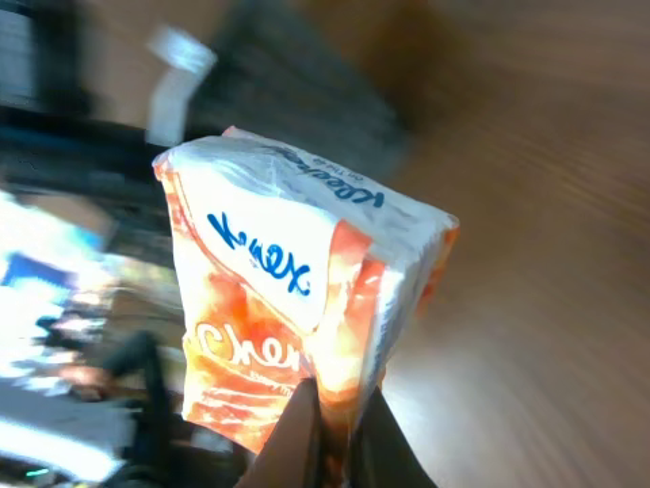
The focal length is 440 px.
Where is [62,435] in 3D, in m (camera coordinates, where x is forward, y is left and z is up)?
(0.462, 0.272, -0.199)

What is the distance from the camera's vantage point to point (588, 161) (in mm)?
361

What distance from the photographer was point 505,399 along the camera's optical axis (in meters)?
0.330

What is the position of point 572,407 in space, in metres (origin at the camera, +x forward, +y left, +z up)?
(0.289, -0.166, -0.110)

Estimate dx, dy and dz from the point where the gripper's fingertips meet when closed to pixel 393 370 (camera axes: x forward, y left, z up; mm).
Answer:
(344, -66, -92)

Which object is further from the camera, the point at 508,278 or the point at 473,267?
the point at 473,267

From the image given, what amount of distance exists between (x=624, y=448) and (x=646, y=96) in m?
0.268

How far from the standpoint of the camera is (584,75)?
0.405m

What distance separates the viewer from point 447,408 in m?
0.368

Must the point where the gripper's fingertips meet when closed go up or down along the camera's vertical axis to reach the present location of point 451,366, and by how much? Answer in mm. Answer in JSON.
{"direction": "down", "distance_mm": 73}

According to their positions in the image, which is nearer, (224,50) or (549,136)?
(549,136)

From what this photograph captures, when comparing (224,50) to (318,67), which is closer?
(224,50)

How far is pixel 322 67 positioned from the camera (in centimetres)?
52.6

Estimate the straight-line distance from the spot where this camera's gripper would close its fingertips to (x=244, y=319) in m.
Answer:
0.030

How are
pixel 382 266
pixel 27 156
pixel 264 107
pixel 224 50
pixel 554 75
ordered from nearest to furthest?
pixel 382 266 → pixel 27 156 → pixel 554 75 → pixel 224 50 → pixel 264 107

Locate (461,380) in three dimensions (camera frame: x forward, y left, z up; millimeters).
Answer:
(370, -116, -116)

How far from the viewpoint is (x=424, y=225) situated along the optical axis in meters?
0.085

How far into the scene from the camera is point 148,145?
0.306 m

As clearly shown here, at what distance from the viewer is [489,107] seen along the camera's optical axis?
498mm

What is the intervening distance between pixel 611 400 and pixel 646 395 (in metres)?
0.020

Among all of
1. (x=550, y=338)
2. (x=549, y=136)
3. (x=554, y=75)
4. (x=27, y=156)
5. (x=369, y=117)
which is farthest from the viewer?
(x=369, y=117)

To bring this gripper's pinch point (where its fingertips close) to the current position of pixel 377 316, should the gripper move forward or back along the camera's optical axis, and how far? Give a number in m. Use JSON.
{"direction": "back", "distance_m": 0.022}

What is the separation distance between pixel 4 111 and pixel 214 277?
0.819 ft

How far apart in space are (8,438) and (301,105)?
46.9 cm

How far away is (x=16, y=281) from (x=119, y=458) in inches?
97.30

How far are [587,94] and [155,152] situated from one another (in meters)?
0.377

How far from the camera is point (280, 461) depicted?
6.1 cm
